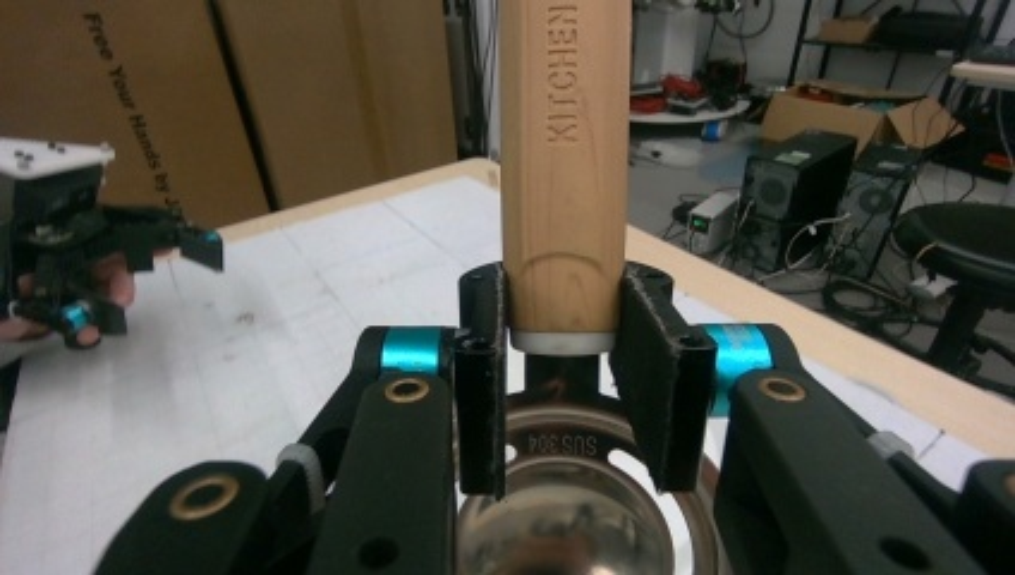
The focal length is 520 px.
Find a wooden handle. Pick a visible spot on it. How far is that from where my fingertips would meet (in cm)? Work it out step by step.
Where the fingertips would meet: at (548, 317), depth ≈ 11.2 cm
Wooden handle: at (566, 37), depth ≈ 9.1 cm
Forward = object depth - fingertip depth = 9.1 - 11.2 = -2.1 cm
Right of the fingertips ≈ 0.2 cm
Down from the fingertips ≈ -5.1 cm
Straight-line distance = sqrt(forward^2 + right^2 + down^2) = sqrt((-2.1)^2 + 0.2^2 + (-5.1)^2) = 5.5 cm
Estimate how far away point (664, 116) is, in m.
2.698
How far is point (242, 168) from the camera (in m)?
1.804
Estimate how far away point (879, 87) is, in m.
2.523
